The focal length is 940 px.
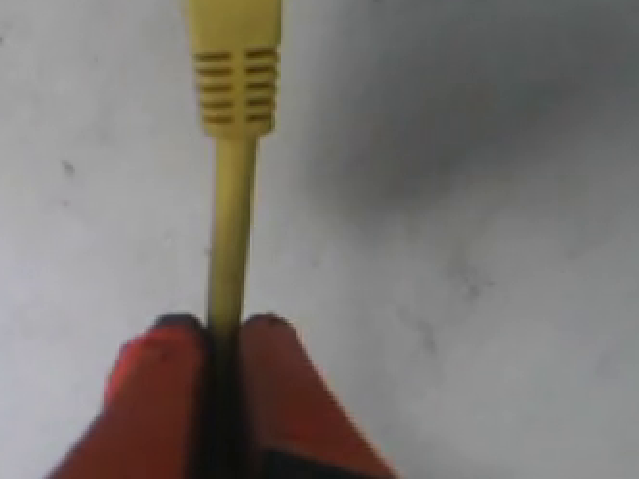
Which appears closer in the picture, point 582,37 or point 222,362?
point 222,362

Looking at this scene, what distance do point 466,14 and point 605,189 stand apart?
0.118ft

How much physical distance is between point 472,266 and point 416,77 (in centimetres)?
3.2

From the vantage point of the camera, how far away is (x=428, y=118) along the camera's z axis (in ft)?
0.50

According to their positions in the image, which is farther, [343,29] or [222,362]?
[343,29]

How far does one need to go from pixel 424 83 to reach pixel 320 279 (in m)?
0.04

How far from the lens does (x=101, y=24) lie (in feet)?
0.48

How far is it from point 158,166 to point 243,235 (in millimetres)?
40

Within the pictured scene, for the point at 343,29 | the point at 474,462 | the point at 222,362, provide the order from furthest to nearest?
the point at 474,462 > the point at 343,29 > the point at 222,362

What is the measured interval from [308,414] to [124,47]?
3.01 inches

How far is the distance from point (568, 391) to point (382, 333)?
0.03 m

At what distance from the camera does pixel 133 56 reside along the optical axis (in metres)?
0.15

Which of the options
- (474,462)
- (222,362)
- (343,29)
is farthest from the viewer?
(474,462)

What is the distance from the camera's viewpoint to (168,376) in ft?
0.32

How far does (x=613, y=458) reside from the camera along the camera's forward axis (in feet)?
0.56

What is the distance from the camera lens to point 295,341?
0.11 meters

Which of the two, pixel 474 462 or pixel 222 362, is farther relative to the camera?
pixel 474 462

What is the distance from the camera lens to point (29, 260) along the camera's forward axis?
154 millimetres

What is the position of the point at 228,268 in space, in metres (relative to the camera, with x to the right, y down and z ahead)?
(-0.011, 0.004, 0.117)

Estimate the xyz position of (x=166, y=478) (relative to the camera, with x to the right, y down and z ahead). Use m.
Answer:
(-0.013, 0.020, 0.081)

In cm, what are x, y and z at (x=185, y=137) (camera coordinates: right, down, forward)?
(-2.1, -1.6, 15.1)

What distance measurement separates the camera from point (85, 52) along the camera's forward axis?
0.479 feet

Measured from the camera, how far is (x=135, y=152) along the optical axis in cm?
15.1
